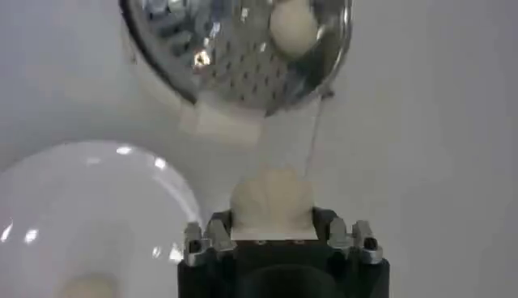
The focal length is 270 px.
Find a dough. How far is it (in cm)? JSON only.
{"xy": [294, 25], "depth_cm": 36.7}
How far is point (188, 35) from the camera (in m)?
0.328
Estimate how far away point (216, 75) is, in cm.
34.7
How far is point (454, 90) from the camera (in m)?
0.739
